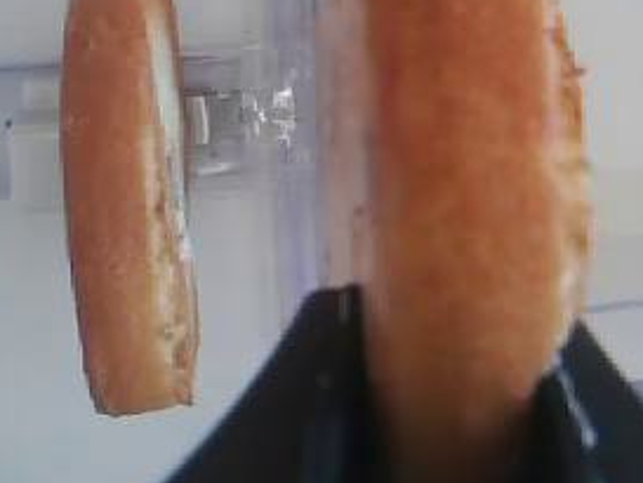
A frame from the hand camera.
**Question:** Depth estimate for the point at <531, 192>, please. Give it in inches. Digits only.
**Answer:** 3.4

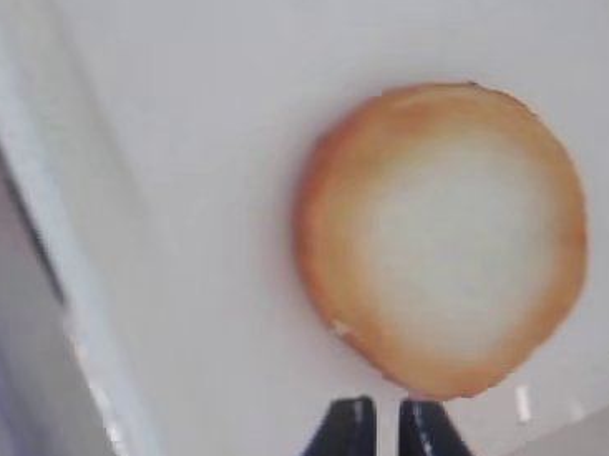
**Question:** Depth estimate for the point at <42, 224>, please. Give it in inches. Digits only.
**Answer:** 8.0

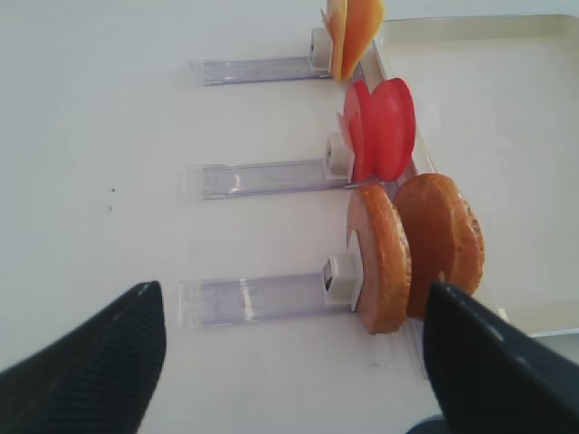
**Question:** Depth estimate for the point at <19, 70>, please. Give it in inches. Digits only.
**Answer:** 18.8

